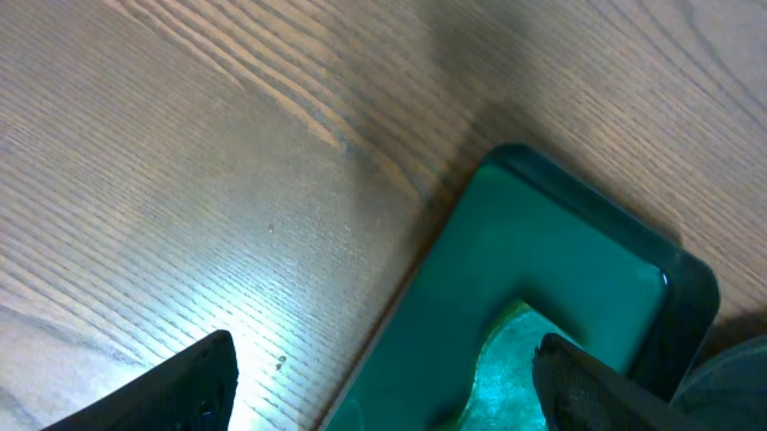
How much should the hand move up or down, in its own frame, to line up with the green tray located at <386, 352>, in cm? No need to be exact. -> down 12
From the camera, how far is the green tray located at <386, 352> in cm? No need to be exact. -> 26
